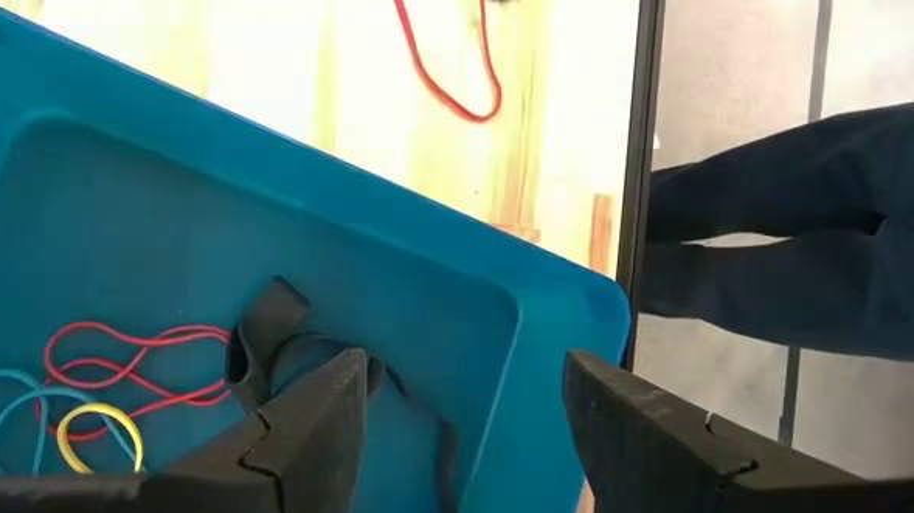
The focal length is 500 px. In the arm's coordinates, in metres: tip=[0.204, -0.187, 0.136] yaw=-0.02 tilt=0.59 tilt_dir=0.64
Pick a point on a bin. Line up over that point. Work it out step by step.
Bin: at (433, 295)
Going straight down, the gripper lands at: (311, 326)
Gap right in the image ≈ 0.062 m
Gap up in the image ≈ 0.013 m
Image right, in the arm's axes = (cos(yaw), sin(yaw)) = (cos(-0.02), sin(-0.02)) = (1.000, -0.020)
Image up, in the arm's axes = (-sin(yaw), cos(yaw)) = (0.020, 1.000)
Move = gap right · image right + gap up · image up = 0.062 · (1.000, -0.020) + 0.013 · (0.020, 1.000) = (0.062, 0.012) m
New position = tip + move = (0.204, -0.187) + (0.062, 0.012) = (0.266, -0.175) m
Length of the move = √(0.062² + 0.012²) = 0.063 m
Already lined up (within 0.02 m)? 0.063 ≥ 0.02, so no
